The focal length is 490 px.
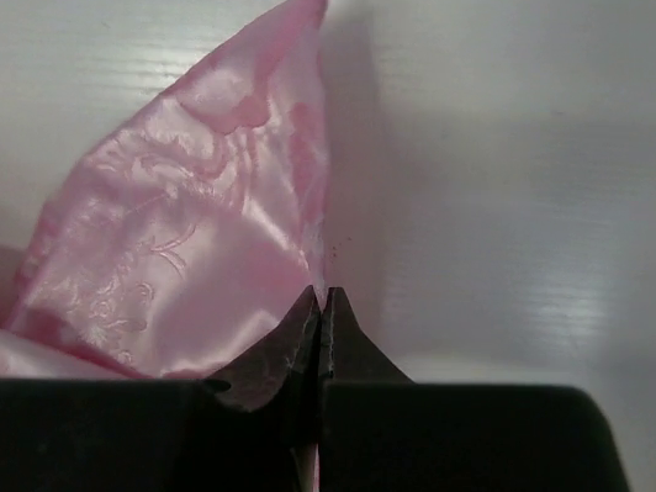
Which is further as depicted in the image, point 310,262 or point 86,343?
point 86,343

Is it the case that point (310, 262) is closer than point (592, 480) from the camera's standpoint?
No

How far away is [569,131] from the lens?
0.163 meters

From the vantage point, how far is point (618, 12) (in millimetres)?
148

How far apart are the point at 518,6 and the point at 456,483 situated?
0.163 metres

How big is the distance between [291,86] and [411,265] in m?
0.082

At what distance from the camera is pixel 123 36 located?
0.179 meters

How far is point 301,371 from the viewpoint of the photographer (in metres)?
0.083

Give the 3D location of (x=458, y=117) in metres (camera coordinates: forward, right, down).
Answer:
(0.168, 0.046, -0.045)

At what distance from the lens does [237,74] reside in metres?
0.161

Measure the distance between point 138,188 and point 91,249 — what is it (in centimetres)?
3.7

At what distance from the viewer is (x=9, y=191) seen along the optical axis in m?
0.209

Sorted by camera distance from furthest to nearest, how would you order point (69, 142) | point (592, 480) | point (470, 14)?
point (69, 142) > point (470, 14) > point (592, 480)

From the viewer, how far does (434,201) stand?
0.181 m

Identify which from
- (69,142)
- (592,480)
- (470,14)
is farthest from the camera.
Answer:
(69,142)

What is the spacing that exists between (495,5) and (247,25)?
0.271 feet

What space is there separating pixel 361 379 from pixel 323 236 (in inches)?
4.60

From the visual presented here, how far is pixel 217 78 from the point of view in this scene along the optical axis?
6.41 inches

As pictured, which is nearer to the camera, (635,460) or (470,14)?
(470,14)

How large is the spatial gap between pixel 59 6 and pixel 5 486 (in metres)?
0.197

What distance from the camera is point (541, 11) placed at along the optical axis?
0.151 metres

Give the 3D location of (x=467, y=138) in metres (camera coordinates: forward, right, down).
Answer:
(0.170, 0.050, -0.038)

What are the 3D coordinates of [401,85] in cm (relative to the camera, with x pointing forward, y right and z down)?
(16.8, 2.6, -5.6)
